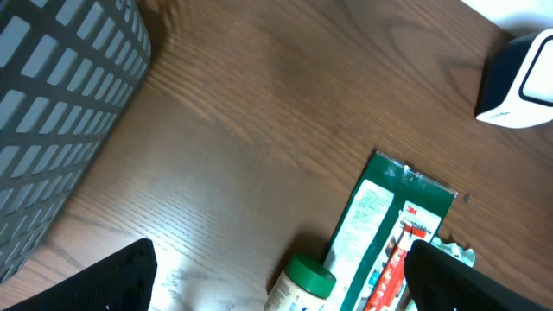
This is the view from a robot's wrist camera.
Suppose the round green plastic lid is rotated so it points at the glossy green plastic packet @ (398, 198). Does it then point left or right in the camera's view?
right
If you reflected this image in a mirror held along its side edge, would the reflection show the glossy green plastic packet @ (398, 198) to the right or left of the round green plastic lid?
left
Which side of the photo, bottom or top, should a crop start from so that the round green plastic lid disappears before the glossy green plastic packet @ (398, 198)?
bottom
